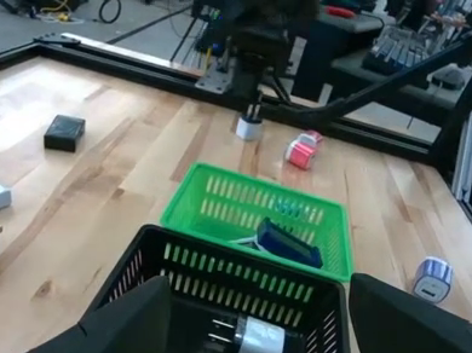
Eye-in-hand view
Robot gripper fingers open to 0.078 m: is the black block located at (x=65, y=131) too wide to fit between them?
no

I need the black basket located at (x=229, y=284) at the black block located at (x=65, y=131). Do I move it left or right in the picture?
left

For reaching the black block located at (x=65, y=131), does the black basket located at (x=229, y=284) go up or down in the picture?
up

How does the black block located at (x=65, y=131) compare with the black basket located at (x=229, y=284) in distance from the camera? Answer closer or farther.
farther

